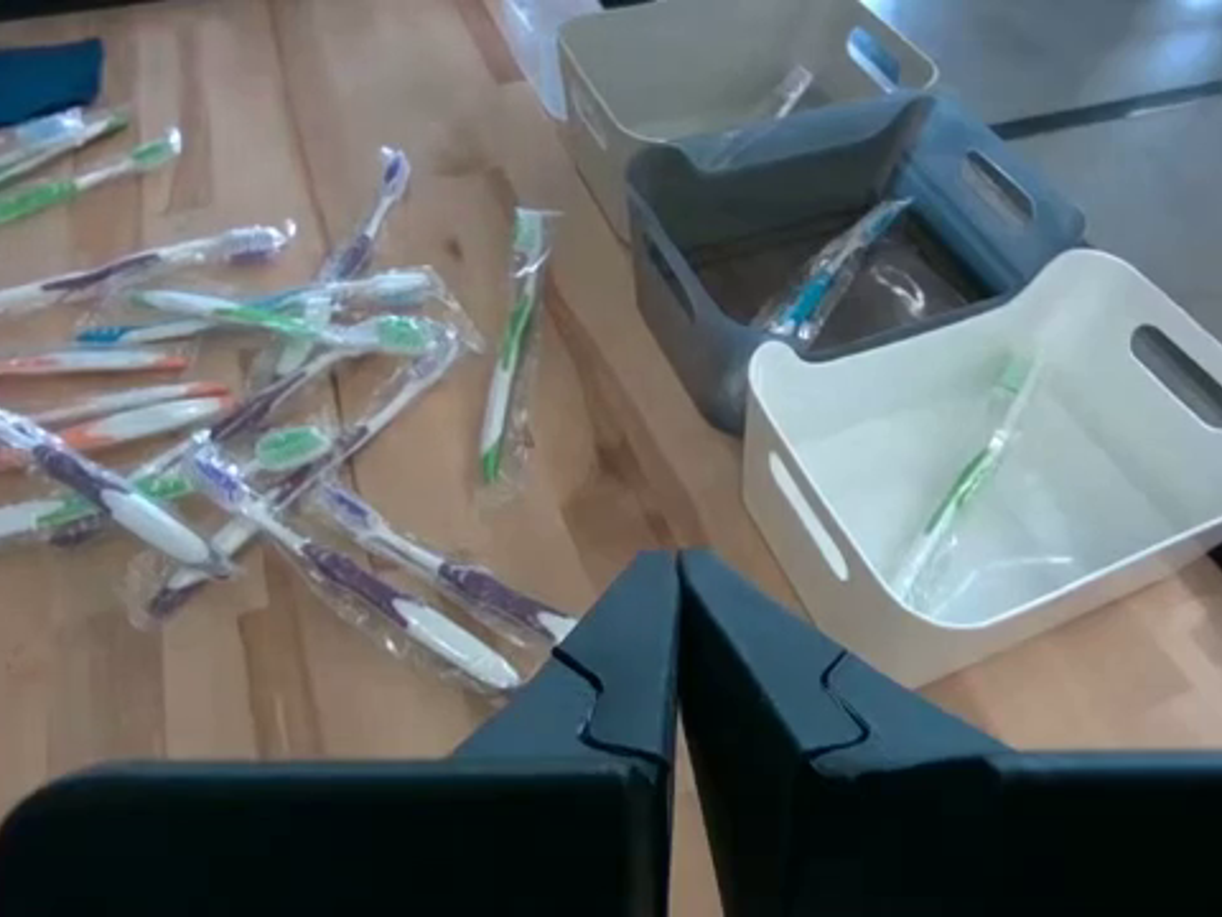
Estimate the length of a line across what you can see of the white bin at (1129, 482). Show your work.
Real size: about 20.5 cm
Edges: (772, 547), (1221, 347)
Size in the image = sqrt((1221 - 772)^2 + (547 - 347)^2) = 492 px
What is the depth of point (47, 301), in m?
0.45
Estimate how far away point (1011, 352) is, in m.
0.41
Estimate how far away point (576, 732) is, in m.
0.06
